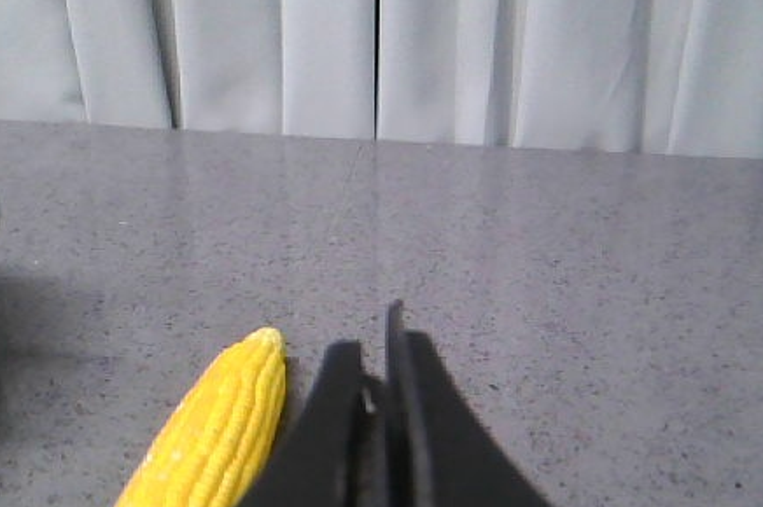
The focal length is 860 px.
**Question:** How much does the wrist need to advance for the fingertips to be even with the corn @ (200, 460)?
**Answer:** 19.3 centimetres

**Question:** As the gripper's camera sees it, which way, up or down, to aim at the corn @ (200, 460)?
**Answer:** Down

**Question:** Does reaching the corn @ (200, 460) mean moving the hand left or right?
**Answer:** Left

